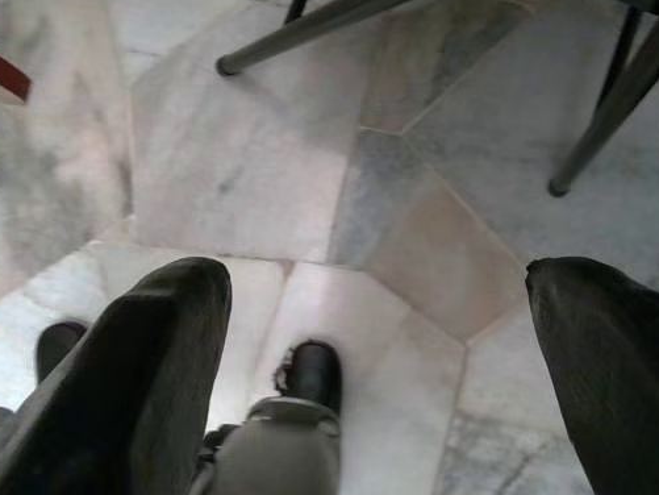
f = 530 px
What is the distance between the camera and point (445,142)?
659 mm
What is the distance between the camera and point (470,7)?
662 mm
What is the distance between the camera and point (378,364)?
652 mm
What is the distance between the camera and point (13,32)?
687 mm
What is the distance between the camera and point (487,144)?
656 mm
What is the distance between the camera and point (625,342)?
67 mm
What's the z-distance of point (429,188) from the camera?
658 mm
For the log: distance between point (429,188) and point (487,144)?
93 mm
